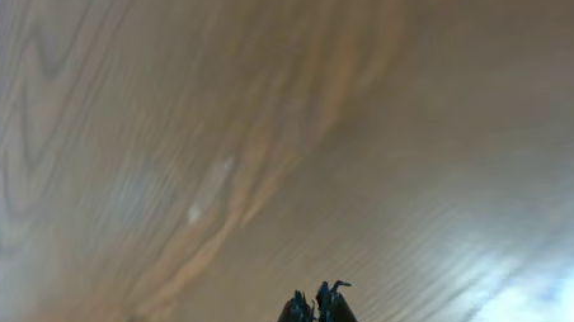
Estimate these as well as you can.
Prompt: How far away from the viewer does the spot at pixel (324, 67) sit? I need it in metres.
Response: 0.281 m

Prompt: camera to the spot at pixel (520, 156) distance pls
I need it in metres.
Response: 0.235 m

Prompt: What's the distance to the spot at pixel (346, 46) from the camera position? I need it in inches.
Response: 10.6 in

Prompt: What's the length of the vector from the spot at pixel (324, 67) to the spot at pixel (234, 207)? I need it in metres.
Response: 0.147 m

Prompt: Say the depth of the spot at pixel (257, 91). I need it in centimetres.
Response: 31.4 cm

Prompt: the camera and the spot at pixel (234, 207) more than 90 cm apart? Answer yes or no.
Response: no

